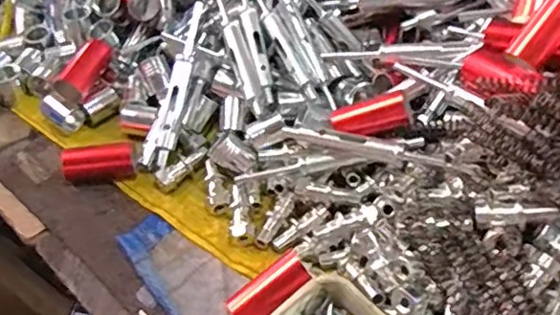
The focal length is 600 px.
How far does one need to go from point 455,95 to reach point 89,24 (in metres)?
0.36

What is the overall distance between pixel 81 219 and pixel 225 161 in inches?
5.17

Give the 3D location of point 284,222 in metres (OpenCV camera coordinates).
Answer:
(0.004, 0.053, 0.486)

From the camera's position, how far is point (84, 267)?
1.569 feet

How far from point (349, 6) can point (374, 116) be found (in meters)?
0.14

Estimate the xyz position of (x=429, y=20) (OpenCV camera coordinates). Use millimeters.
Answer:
(136, -125, 548)

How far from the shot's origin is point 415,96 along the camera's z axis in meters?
0.51

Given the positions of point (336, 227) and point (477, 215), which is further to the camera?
point (336, 227)

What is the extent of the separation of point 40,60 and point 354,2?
32.2 centimetres

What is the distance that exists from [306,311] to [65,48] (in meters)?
0.39

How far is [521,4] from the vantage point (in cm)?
47.5

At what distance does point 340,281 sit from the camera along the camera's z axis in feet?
1.37

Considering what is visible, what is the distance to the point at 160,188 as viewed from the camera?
1.724 ft

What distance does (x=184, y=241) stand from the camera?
0.49m

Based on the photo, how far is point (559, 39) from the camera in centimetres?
43.0

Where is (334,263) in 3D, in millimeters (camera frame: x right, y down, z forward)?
(42, 82, 462)

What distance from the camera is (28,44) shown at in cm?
62.3

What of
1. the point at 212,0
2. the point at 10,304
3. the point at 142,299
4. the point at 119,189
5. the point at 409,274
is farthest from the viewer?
the point at 10,304

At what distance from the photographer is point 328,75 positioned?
554 mm

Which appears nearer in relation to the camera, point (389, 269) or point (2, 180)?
point (389, 269)

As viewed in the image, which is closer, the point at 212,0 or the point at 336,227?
the point at 336,227

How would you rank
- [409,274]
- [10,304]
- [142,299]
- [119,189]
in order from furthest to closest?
[10,304] > [119,189] > [142,299] > [409,274]
